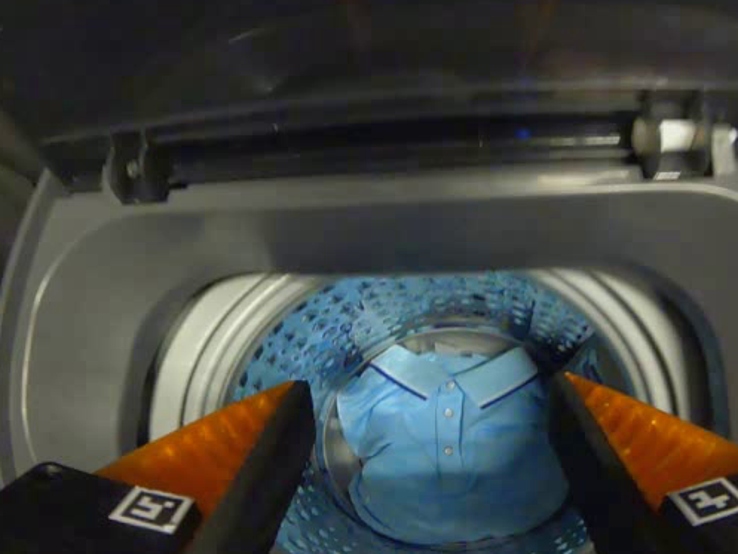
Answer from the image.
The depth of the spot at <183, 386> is 276 mm.
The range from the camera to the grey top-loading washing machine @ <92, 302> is 233 mm.
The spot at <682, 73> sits 128 mm from the camera.
